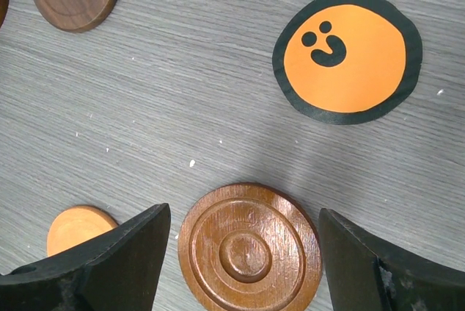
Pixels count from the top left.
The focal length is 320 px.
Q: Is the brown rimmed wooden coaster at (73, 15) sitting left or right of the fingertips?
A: left
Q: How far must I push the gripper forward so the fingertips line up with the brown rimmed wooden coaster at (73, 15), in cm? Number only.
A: 18.2
